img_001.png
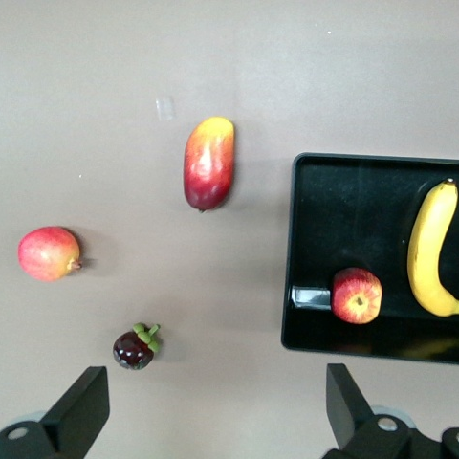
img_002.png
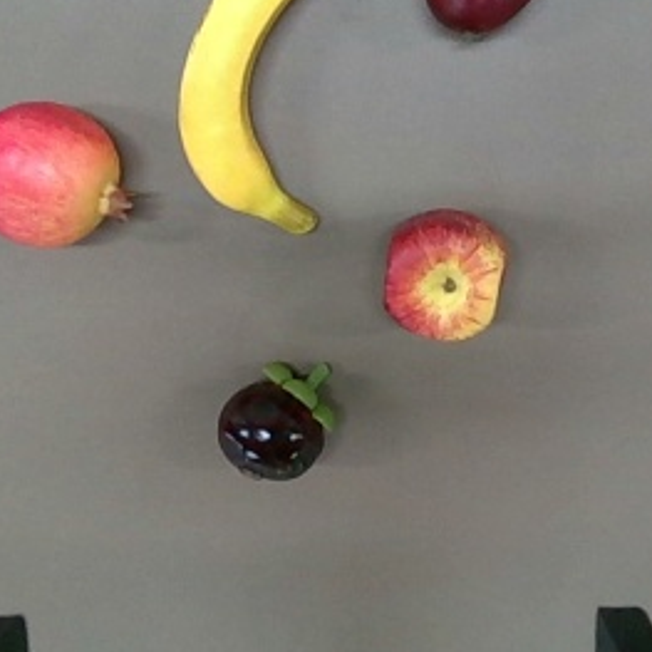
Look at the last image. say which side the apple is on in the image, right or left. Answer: right
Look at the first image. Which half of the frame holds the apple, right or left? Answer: right
